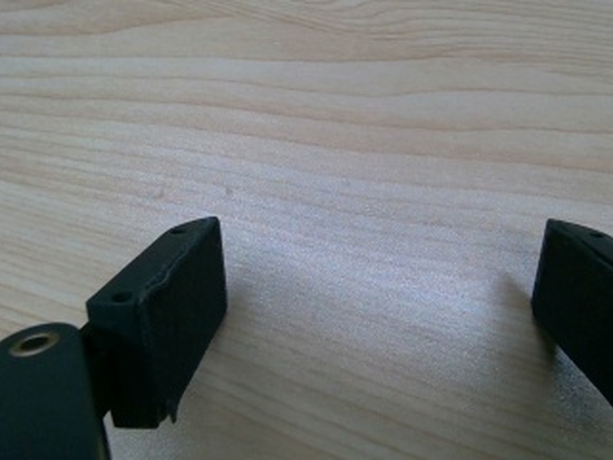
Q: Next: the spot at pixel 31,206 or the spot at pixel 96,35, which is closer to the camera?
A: The spot at pixel 31,206 is nearer the lens.
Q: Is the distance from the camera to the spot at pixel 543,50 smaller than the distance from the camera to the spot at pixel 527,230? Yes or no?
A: no
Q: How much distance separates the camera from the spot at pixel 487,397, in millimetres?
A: Maybe 89 mm.
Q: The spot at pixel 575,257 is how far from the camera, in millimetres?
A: Around 73 mm.
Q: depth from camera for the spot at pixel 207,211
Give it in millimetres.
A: Maybe 118 mm.
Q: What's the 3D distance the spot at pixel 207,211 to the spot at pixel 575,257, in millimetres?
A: Roughly 90 mm in a straight line.
